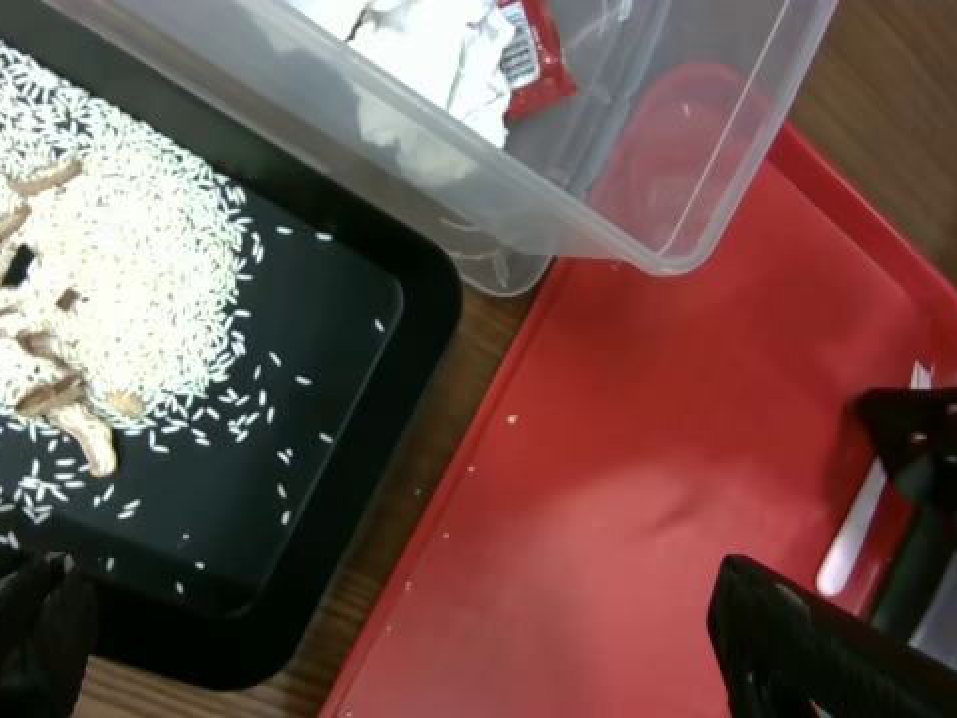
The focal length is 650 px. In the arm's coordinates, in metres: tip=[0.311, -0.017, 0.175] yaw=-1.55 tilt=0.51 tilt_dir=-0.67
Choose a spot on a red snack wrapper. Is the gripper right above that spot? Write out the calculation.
Red snack wrapper: at (541, 80)
Where the gripper would land: (250, 412)
Error right in the image ≈ 0.126 m
Error up in the image ≈ 0.145 m
Image right, in the arm's axes = (cos(yaw), sin(yaw)) = (cos(-1.55), sin(-1.55)) = (0.021, -1.000)
Image up, in the arm's axes = (-sin(yaw), cos(yaw)) = (1.000, 0.021)
Move = error right × image right + error up × image up = 0.126 × (0.021, -1.000) + 0.145 × (1.000, 0.021) = (0.148, -0.123) m
Target = tip + move = (0.311, -0.017) + (0.148, -0.123) = (0.459, -0.140) m
Distance to move = √(0.148² + (-0.123)²) = 0.192 m
Lined up (within 0.02 m)? 0.192 ≥ 0.02, so no
